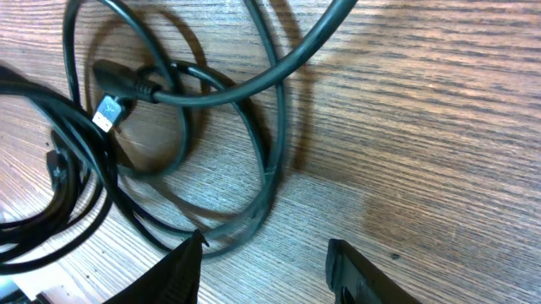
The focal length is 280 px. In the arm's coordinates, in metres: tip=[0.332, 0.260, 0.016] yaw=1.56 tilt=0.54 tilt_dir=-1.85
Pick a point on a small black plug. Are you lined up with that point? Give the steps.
Small black plug: pixel (119, 80)
Spot straight below the gripper: (300, 216)
Gap right in the picture ≈ -0.088 m
Gap up in the picture ≈ 0.056 m
Picture right, in the arm's axes = (cos(yaw), sin(yaw)) = (cos(1.56), sin(1.56)) = (0.011, 1.000)
Picture up, in the arm's axes = (-sin(yaw), cos(yaw)) = (-1.000, 0.011)
Move = gap right × picture right + gap up × picture up = -0.088 × (0.011, 1.000) + 0.056 × (-1.000, 0.011) = (-0.057, -0.087) m
Goal = tip + move = (0.332, 0.260) + (-0.057, -0.087) = (0.275, 0.173) m
Length of the move = √((-0.057)² + (-0.087)²) = 0.104 m
Lined up (within 0.02 m)? 0.104 ≥ 0.02, so no
